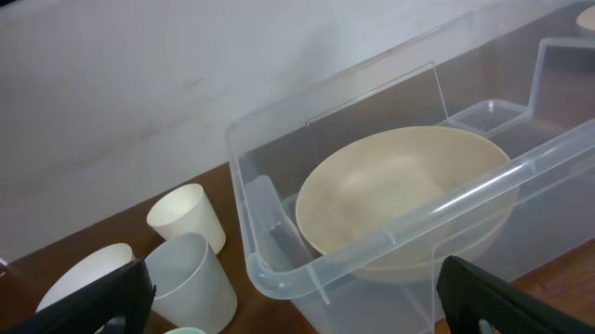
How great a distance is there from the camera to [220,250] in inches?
15.67

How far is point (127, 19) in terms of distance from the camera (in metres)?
0.493

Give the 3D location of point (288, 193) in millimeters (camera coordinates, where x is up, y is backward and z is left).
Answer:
(-36, -428, 14)

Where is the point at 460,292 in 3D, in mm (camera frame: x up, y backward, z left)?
(-35, -84, -45)

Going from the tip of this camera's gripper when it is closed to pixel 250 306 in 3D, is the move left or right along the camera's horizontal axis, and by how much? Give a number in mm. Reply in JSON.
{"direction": "left", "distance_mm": 49}

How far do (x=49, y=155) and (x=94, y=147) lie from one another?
8.0 cm

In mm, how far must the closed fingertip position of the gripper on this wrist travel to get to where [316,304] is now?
96

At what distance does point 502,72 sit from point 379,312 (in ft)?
1.258

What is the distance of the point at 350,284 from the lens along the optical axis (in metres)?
0.186

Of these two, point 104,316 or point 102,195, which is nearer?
point 104,316

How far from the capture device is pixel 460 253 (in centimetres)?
20.6

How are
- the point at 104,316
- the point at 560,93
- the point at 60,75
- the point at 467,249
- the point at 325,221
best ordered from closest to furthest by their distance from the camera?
the point at 104,316 < the point at 467,249 < the point at 325,221 < the point at 560,93 < the point at 60,75

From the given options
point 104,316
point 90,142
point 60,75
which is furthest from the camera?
point 90,142

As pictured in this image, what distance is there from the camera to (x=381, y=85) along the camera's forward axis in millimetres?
394

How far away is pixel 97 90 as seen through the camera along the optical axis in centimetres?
52.6

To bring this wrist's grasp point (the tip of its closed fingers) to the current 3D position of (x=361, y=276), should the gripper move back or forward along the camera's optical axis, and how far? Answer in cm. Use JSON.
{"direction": "forward", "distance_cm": 8.6}

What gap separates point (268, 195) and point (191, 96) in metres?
0.356

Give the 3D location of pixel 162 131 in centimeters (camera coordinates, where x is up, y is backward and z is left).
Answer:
(7.0, -57.5, 26.1)

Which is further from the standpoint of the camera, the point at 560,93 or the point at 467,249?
the point at 560,93

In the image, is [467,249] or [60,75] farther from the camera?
[60,75]

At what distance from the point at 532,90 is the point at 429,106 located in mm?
122

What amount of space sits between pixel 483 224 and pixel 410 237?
7.6 cm

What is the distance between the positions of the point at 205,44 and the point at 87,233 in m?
0.438

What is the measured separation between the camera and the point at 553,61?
0.342 meters

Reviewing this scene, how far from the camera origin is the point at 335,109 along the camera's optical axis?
1.287 feet

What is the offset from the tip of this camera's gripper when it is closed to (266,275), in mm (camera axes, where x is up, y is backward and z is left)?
(-25, -69, 17)

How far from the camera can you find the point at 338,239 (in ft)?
0.979
